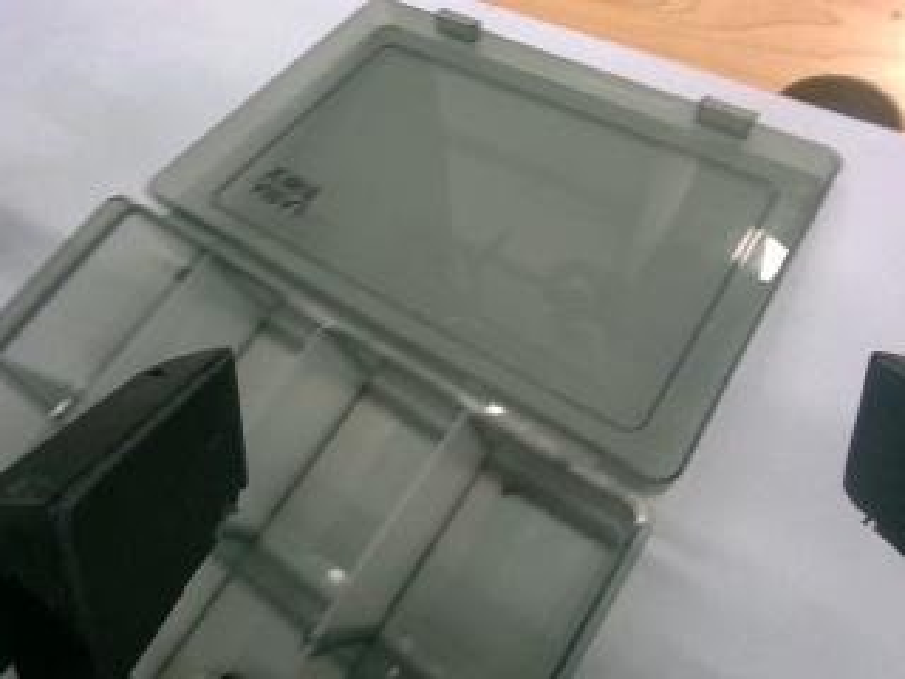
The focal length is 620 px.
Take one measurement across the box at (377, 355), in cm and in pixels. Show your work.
Actual size ≈ 19.5 cm
Edge pixels: (103, 210), (642, 496)
Size in the image = √((642 − 103)² + (496 − 210)²) = 610 px
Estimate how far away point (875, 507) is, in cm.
8.7
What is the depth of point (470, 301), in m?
0.21
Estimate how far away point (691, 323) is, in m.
0.20
